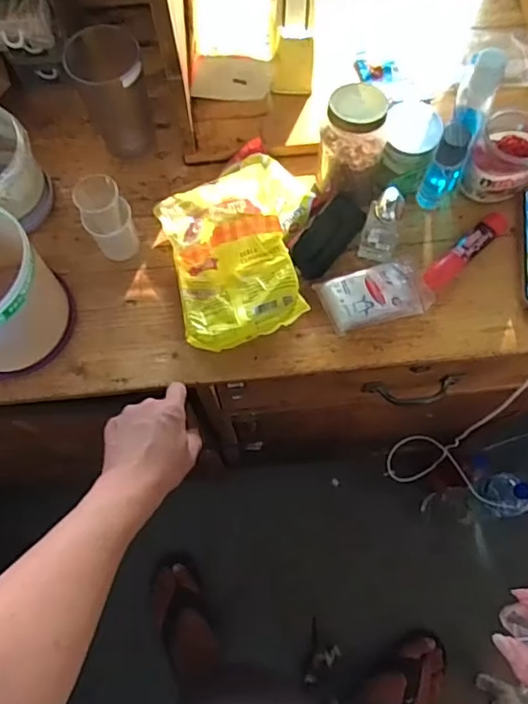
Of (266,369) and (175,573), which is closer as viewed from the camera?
(266,369)

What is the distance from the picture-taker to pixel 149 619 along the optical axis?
1.248 metres

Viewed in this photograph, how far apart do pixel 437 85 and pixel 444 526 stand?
96.1 centimetres

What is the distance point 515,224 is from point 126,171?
493 mm

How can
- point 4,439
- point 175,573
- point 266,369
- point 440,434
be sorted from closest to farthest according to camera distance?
1. point 266,369
2. point 4,439
3. point 440,434
4. point 175,573

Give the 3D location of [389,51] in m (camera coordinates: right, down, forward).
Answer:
(0.172, -0.412, 0.769)

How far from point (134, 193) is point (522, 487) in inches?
35.30

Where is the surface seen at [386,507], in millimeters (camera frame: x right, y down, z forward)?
(295, 376, 1357)

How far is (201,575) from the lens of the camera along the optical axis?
132.0 centimetres

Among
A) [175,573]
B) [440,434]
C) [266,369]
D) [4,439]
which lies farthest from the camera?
[175,573]

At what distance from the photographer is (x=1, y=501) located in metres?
1.326

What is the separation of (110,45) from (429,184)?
40.2 cm

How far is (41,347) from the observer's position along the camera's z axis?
63.6cm

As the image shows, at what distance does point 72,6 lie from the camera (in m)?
0.825

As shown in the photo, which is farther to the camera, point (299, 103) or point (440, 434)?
point (440, 434)

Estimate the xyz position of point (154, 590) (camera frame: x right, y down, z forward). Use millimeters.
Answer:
(-249, 543, 1278)

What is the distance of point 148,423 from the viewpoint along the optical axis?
1.806 ft

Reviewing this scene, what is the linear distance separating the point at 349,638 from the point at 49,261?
111.0cm

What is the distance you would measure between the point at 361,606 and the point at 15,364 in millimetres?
1040

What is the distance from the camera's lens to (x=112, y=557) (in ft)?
1.455

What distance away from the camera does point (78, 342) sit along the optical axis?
0.652m

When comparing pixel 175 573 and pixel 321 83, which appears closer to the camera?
pixel 321 83

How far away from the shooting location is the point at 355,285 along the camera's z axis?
644 millimetres
